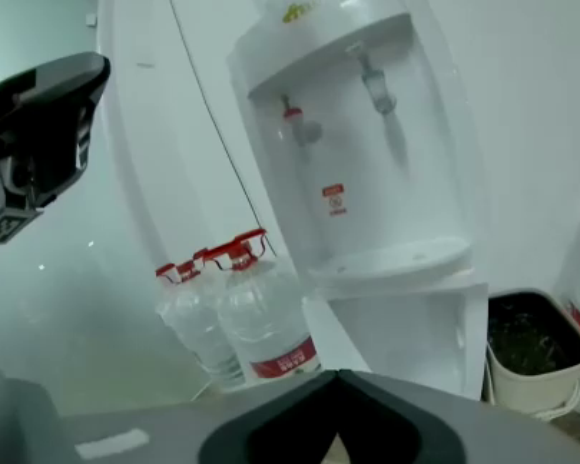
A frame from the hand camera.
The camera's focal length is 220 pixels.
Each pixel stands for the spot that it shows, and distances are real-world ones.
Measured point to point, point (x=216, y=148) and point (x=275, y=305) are 592 millimeters apart.
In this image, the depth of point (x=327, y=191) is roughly 320 millimeters.
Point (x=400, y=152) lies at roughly 248 millimeters from the camera.
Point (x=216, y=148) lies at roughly 767 millimeters from the camera.
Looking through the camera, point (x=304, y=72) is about 267 millimeters away.
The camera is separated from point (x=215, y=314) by 612 millimeters.
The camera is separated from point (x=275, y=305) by 478 millimeters.
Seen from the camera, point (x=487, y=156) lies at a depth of 342 millimeters.
